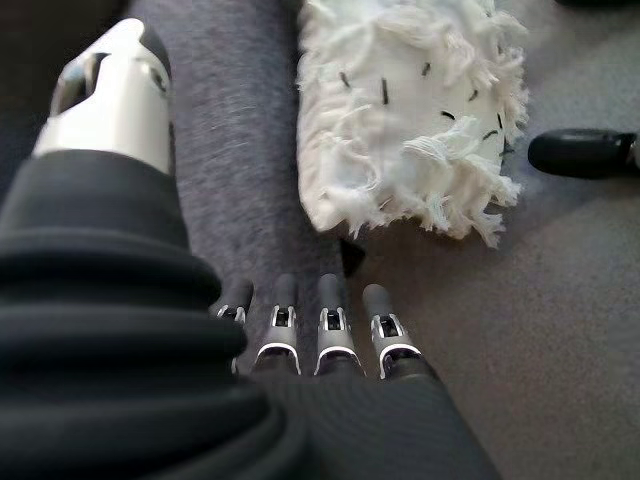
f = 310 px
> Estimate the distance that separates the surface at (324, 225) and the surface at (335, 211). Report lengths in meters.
0.017 m
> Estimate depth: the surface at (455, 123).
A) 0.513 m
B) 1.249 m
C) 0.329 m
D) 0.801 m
C)
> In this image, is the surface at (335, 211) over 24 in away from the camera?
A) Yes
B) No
B)
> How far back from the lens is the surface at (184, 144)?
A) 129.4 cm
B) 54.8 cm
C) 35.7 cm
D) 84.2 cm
C)
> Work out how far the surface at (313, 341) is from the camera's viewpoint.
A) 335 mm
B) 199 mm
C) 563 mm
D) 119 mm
A)
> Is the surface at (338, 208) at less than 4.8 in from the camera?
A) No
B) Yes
A)
